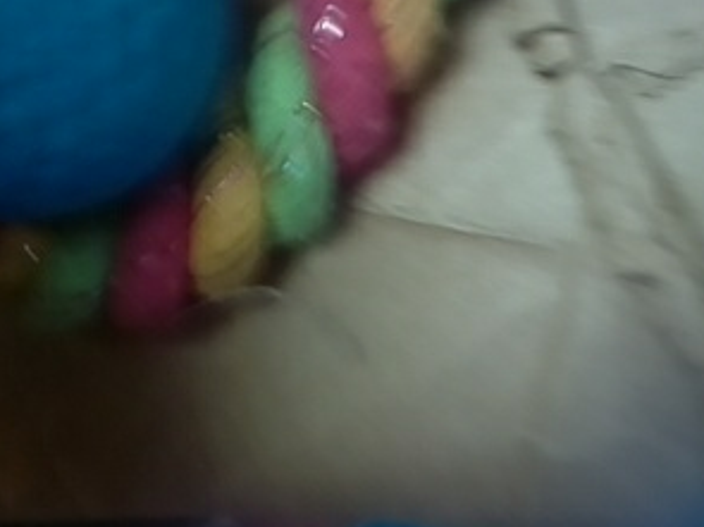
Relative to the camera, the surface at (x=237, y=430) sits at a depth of 11.6 cm.
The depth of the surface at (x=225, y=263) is 10.2 cm.
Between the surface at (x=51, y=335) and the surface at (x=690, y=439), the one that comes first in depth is the surface at (x=690, y=439).
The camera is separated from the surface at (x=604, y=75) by 9.7 cm.
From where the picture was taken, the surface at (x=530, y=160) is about 10.1 cm away.
